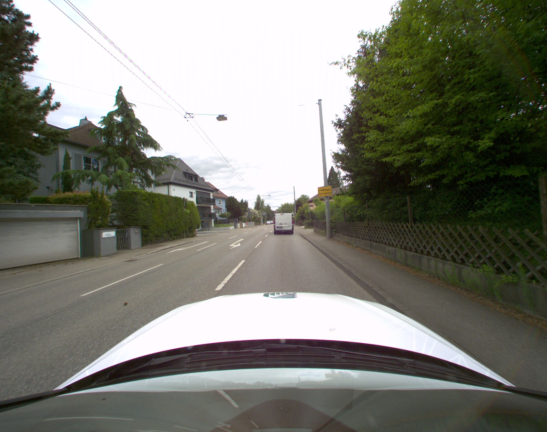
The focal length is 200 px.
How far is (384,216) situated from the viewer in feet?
22.7

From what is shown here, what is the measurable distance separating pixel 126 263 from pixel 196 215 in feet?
40.1

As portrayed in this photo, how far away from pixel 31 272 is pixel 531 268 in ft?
43.5

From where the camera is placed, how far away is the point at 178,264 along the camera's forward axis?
724 centimetres

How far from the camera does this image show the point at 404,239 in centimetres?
585

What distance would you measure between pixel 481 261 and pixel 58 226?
48.6 ft

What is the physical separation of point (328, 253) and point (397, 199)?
9.47ft

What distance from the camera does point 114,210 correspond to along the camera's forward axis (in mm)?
13211

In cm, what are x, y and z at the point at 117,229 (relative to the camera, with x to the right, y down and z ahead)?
(-903, 84, 1159)

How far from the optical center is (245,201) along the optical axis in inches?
3032

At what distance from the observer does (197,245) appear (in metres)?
13.2

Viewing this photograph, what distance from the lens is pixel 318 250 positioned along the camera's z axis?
9.13 meters

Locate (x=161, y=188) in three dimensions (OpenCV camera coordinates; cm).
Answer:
(-1722, -391, 3041)

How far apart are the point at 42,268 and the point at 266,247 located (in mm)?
9198

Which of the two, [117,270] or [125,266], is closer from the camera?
[117,270]

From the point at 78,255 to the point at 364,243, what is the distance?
13.3 m

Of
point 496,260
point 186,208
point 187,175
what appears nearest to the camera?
point 496,260

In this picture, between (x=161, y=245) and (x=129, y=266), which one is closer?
(x=129, y=266)

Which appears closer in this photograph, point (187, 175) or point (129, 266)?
point (129, 266)

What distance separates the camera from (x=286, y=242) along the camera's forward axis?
12.4m

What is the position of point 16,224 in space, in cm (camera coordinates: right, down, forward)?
(-1069, 38, 840)

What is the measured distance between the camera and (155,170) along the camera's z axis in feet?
66.4

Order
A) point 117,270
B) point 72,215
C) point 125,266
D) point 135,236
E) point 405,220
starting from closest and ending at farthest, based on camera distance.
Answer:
point 405,220 < point 117,270 < point 125,266 < point 72,215 < point 135,236
